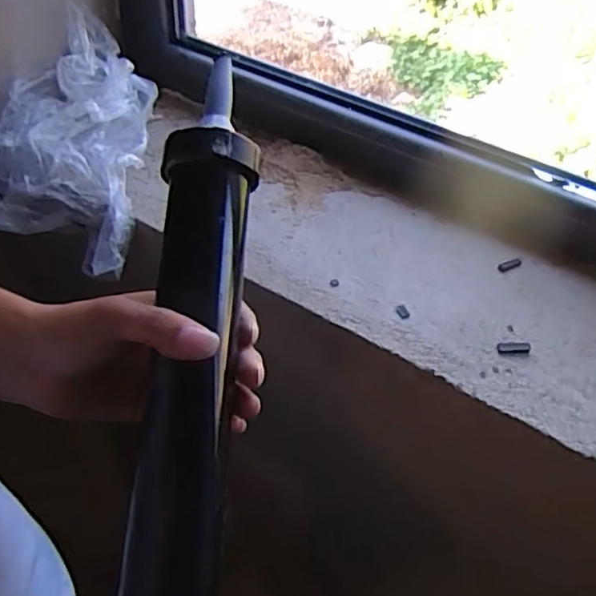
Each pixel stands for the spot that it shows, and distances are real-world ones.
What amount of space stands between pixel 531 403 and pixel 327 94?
425mm

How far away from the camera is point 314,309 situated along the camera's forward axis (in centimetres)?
60.0

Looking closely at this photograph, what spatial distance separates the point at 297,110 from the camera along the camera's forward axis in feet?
2.454

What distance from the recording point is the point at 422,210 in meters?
0.714

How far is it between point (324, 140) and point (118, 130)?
25.1cm

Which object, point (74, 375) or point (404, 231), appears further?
point (404, 231)

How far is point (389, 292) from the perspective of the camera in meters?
0.623

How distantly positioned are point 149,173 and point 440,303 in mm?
369

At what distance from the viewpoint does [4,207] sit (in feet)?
2.241

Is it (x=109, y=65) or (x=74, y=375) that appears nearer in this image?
(x=74, y=375)

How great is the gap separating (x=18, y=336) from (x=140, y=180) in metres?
0.383

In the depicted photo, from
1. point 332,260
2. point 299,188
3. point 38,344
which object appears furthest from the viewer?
point 299,188

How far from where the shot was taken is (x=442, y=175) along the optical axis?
70.8 centimetres

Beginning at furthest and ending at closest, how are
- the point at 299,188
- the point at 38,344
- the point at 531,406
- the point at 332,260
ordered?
the point at 299,188 > the point at 332,260 > the point at 531,406 > the point at 38,344

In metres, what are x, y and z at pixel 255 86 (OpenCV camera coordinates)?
(-0.052, -0.264, 0.757)

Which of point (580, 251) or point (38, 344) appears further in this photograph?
point (580, 251)

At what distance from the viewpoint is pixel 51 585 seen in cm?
41.0

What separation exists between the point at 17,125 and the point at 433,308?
0.501 metres

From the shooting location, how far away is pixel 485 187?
0.691 metres

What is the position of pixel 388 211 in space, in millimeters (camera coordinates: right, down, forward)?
(105, -101, 712)

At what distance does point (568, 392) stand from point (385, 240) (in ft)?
0.791

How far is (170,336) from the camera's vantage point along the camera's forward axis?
33.0cm

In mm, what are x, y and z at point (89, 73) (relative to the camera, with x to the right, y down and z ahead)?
(-252, -272, 731)
